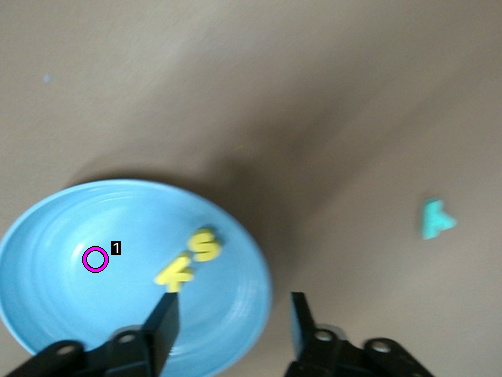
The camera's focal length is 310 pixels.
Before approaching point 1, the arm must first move 11.2 centimetres left and 0.4 centimetres up.
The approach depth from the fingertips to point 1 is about 7.0 centimetres.
